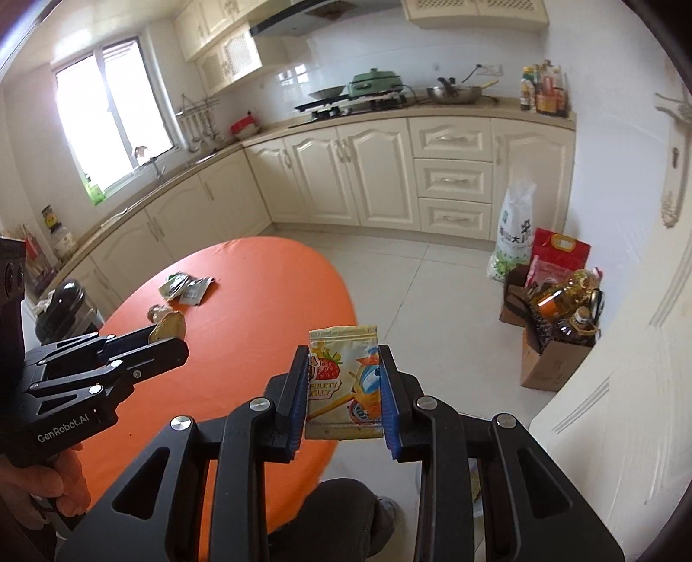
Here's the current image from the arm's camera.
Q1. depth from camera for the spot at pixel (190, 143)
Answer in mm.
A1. 1887 millimetres.

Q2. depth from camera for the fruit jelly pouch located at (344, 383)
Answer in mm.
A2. 105 millimetres.

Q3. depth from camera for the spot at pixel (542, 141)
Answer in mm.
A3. 824 millimetres.

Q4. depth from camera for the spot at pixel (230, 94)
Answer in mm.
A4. 2018 millimetres.

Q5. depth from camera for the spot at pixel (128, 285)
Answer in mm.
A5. 1245 millimetres.

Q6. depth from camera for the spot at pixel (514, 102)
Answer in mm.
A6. 1083 millimetres.

